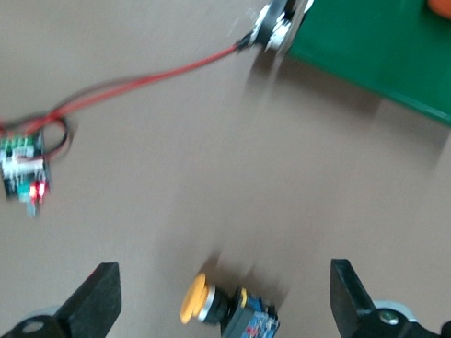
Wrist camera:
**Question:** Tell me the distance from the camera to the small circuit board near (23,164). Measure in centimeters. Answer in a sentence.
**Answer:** It's about 29.3 centimetres away.

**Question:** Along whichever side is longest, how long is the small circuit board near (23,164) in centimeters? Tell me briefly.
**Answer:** 6.9 centimetres end to end.

